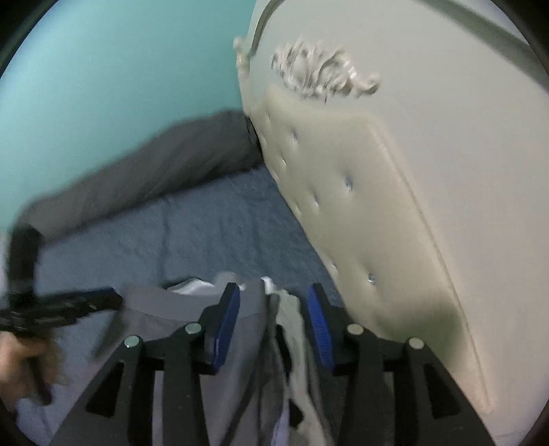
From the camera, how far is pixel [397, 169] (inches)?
7.0 inches
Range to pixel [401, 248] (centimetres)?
19.4 centimetres
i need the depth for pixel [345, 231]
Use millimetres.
316 millimetres
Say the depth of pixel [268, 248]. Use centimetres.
52.1 centimetres
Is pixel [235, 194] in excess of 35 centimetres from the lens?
Yes
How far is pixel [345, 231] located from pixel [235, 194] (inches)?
18.5 inches
